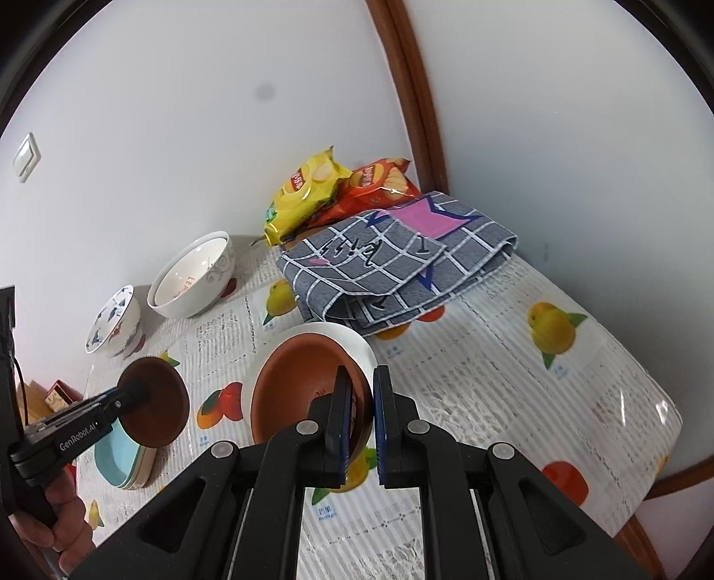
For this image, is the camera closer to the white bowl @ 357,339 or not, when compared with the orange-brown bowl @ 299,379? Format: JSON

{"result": false}

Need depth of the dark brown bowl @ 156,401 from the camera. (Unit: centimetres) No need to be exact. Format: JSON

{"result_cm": 17}

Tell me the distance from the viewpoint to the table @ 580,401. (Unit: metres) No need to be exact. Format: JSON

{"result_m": 0.18}

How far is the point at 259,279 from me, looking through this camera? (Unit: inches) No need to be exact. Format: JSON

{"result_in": 17}

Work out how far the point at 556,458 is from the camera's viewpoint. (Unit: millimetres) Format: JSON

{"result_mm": 160}

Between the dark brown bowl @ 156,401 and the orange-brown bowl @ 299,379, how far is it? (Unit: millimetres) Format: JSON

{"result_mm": 151}

